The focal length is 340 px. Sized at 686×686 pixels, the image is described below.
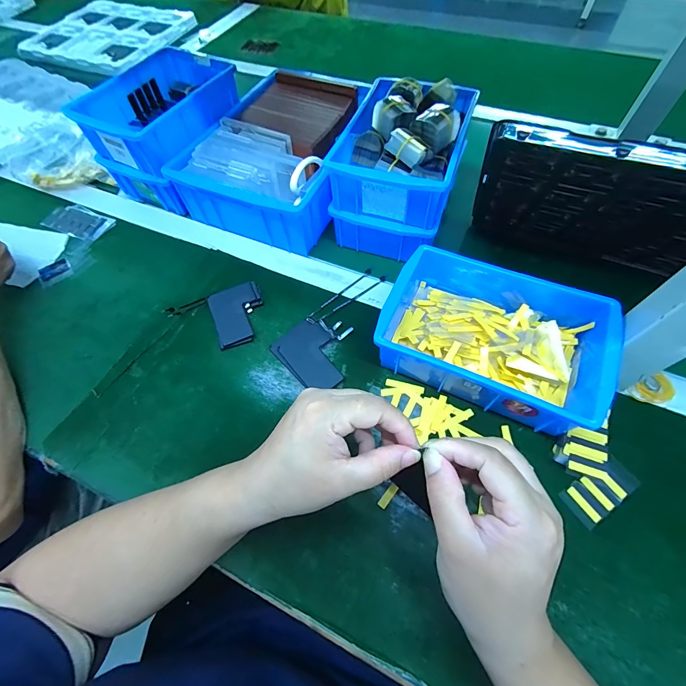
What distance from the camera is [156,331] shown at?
0.40m

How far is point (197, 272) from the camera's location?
445 millimetres

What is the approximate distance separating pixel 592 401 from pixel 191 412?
371mm

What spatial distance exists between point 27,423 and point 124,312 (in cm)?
14.8

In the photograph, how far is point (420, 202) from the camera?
35.6cm

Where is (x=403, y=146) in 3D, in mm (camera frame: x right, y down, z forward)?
(63, -205, 354)

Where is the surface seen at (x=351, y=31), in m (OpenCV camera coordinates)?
(0.021, -0.742, 0.808)

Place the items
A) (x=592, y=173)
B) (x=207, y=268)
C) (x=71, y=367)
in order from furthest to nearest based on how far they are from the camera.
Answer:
1. (x=207, y=268)
2. (x=71, y=367)
3. (x=592, y=173)

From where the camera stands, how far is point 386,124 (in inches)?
14.89

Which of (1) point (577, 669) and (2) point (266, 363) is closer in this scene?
(1) point (577, 669)

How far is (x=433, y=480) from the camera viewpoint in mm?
203

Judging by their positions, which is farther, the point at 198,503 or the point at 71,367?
the point at 71,367

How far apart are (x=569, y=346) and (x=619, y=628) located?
9.27 inches

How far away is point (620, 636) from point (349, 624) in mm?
201

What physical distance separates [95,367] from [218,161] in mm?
295

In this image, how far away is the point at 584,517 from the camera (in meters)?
0.29

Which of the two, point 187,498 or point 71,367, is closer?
point 187,498

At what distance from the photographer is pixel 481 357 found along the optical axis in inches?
13.38

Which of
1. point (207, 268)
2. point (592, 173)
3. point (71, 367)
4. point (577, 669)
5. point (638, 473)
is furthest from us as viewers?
point (207, 268)

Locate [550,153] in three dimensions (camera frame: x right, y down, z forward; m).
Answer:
(0.159, -0.145, 0.259)

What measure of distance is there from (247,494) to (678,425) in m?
0.40

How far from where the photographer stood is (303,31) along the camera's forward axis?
0.82 meters

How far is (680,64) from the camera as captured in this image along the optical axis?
0.46 m
